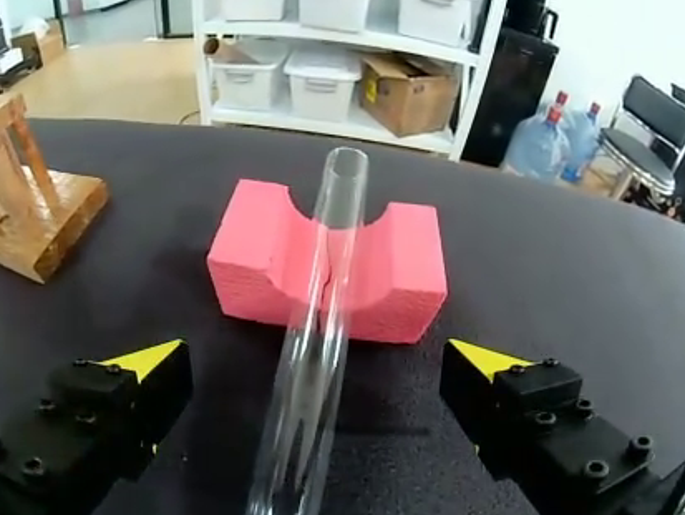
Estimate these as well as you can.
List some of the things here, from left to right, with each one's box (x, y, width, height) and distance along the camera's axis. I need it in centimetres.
white metal shelf: [201, 18, 277, 50], 114.7 cm
pink foam block: [207, 179, 241, 165], 11.3 cm
white plastic storage bin: [211, 42, 78, 68], 134.7 cm
white metal shelf: [211, 95, 242, 59], 145.1 cm
white plastic storage bin: [285, 47, 77, 74], 131.2 cm
cardboard box: [362, 53, 97, 83], 128.4 cm
blue water jug: [501, 105, 68, 76], 120.6 cm
blue water jug: [562, 103, 38, 80], 142.1 cm

